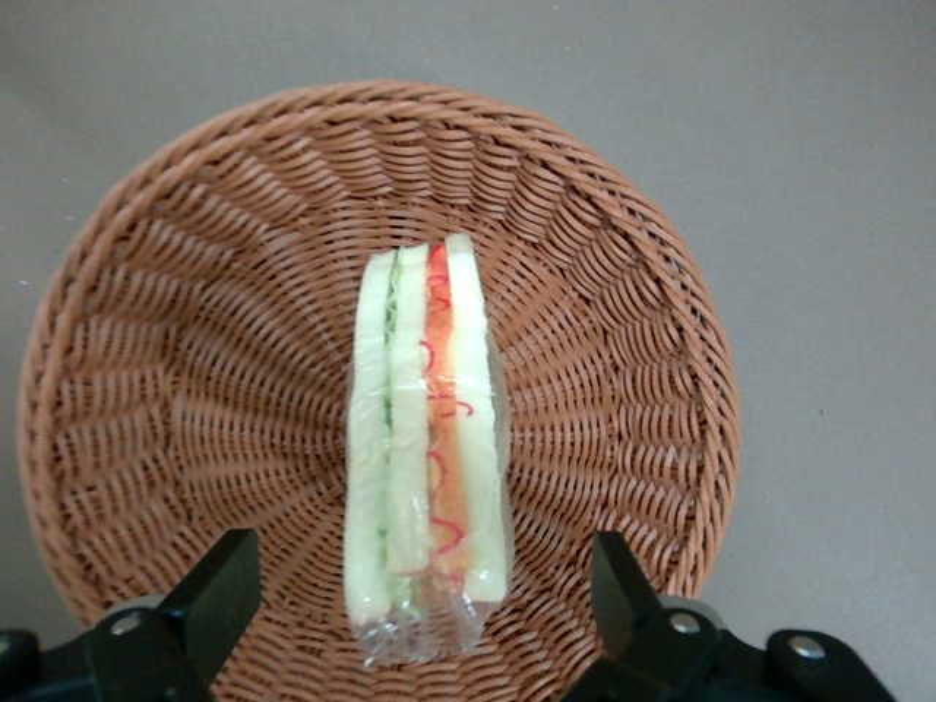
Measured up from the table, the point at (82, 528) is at 4.6 cm.
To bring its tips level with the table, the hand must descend 12.6 cm.
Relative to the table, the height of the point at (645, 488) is 3.0 cm.
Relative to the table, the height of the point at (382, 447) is 10.4 cm.
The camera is 28.3 cm above the table.
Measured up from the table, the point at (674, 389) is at 4.3 cm.
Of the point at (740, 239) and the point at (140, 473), the point at (140, 473) is higher.
